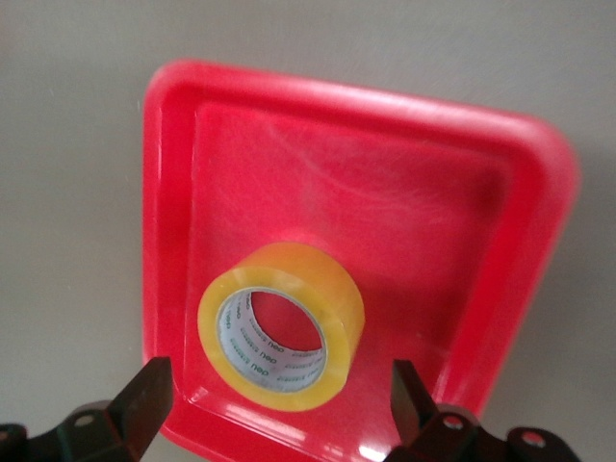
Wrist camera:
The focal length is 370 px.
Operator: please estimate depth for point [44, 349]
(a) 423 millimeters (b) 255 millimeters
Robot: (a)
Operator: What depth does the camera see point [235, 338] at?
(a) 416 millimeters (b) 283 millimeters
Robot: (b)
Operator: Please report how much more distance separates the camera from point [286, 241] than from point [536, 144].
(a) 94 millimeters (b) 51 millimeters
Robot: (a)
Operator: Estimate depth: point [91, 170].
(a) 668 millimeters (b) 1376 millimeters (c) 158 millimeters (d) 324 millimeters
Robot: (d)
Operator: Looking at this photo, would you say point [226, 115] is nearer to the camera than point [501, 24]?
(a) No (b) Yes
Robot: (a)
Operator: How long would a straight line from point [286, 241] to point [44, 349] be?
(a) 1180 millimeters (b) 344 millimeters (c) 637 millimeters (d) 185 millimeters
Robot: (b)
